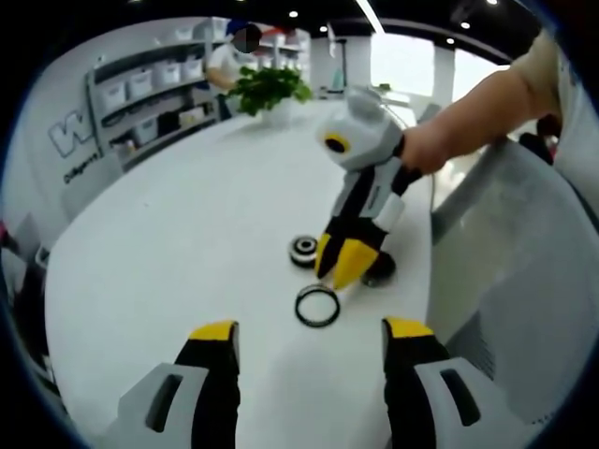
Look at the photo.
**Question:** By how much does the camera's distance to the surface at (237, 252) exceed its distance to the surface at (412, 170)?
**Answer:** Roughly 68 millimetres.

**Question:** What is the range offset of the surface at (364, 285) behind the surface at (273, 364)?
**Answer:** Roughly 59 millimetres.

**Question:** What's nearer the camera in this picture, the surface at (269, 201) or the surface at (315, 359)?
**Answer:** The surface at (315, 359).

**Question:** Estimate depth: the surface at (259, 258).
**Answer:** Roughly 247 millimetres.

